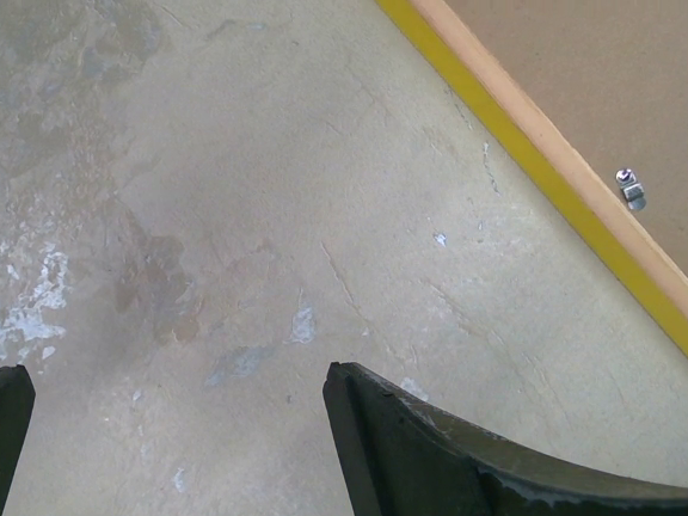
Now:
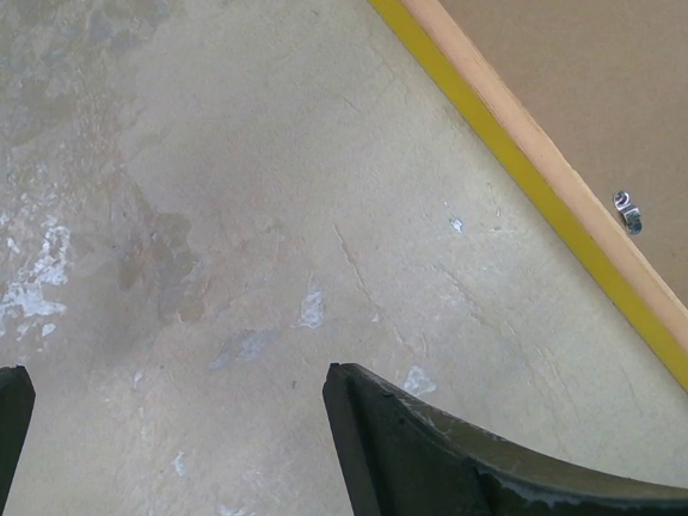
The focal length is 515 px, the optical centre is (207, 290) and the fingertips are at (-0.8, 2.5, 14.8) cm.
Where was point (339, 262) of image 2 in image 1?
[328, 278]
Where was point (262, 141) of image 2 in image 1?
[249, 165]
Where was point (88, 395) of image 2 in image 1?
[89, 416]
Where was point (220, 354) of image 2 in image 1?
[215, 371]
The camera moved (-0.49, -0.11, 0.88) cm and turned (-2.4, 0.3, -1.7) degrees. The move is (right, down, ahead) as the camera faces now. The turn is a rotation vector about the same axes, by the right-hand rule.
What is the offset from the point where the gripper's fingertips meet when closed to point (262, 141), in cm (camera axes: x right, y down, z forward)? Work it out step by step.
Match in image 1: (249, 165)
Lens distortion: small
With the camera's turn undone = (249, 165) rotated by (2.4, -0.3, 1.7) degrees = (251, 143)
Shift in x = 251 - 262 = -11 px
Pixels from centre = 251 - 207 = 44 px
Depth = (focal length × move right - pixels from centre × move ahead) / shift = (515 × (-0.49) - 44 × 0.88) / (-11) = (-252.35 - 38.72) / (-11) = -291.07 / (-11) = 26.5 cm
Right of the camera = (x - centre x) × depth / focal length = (262 - 207) × 26.5 / 515 = 2.8 cm
Down from the camera = (y - centre y) × depth / focal length = (141 - 290) × 26.5 / 515 = -7.7 cm
Offset = (right, down, depth) - fingertips = (2.8, -7.7, 26.5) - (-0.8, 2.5, 14.8) = (3.6, -10.2, 11.7) cm
Is that point where the fingertips would close? no
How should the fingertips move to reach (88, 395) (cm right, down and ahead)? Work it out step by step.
Match in image 1: (89, 416)
Lens distortion: small
With the camera's turn undone = (89, 416) rotated by (2.4, -0.3, 1.7) degrees = (84, 390)
Shift in y = 390 - 395 = -5 px, too small to triangulate
Estimated depth ≈ 26.7 cm
Right of the camera = (x - centre x) × depth / focal length = (88 - 207) × 26.7 / 515 = -6.2 cm
Down from the camera = (y - centre y) × depth / focal length = (395 - 290) × 26.7 / 515 = 5.4 cm
Offset = (right, down, depth) - fingertips = (-6.2, 5.4, 26.7) - (-0.8, 2.5, 14.8) = (-5.4, 2.9, 11.9) cm
Is that point where the fingertips would close? no
